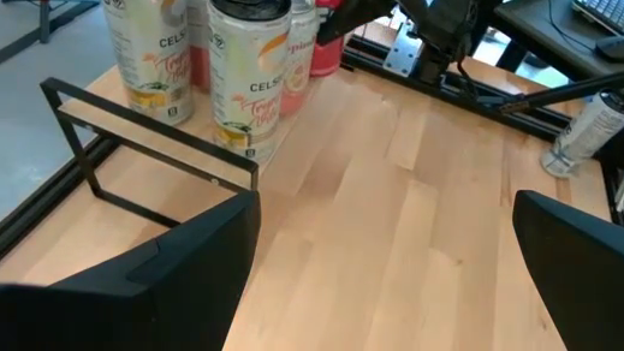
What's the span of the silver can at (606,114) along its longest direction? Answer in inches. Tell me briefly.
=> The span of the silver can at (606,114) along its longest direction is 6.3 inches.
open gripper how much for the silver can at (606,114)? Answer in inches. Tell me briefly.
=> For the silver can at (606,114), the width is 2.2 inches.
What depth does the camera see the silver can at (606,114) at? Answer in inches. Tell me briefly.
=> Looking through the camera, the silver can at (606,114) is about 21.5 inches away.
